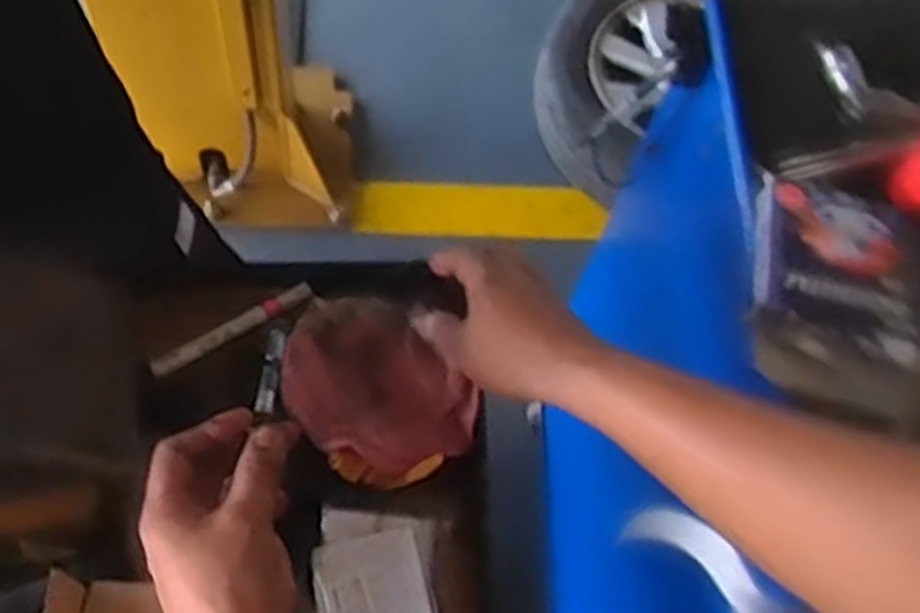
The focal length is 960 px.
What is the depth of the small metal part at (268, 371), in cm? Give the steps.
Opposite edges: (282, 328), (264, 417)
True size ≈ 5.2 cm
Apparent size = √((282 - 264)² + (417 - 328)²) = 91 px
Distance = focal length × true size / apparent size = 960 × 5.2 / 91 = 54.9 cm
